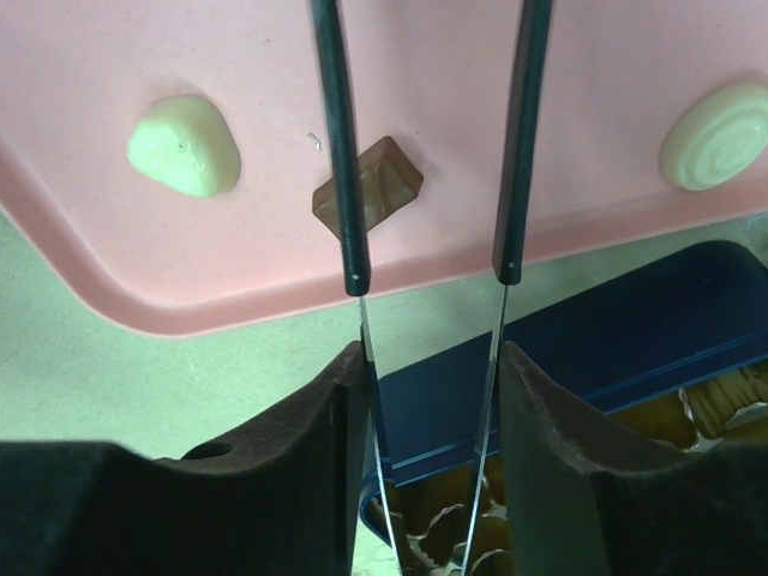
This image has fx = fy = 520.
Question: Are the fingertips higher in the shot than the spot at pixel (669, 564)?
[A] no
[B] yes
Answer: B

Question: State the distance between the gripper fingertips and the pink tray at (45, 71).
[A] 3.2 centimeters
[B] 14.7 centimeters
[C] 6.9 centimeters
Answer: B

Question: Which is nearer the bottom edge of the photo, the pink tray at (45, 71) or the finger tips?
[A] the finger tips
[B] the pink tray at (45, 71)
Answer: A

